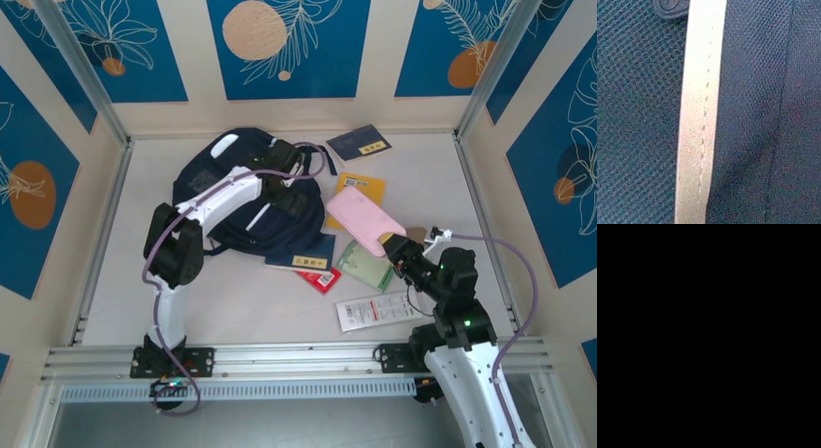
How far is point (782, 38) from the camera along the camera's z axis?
0.105 metres

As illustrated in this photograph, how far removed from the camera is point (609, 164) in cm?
11.2

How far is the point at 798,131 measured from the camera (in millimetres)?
107

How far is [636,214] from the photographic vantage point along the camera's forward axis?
0.360ft
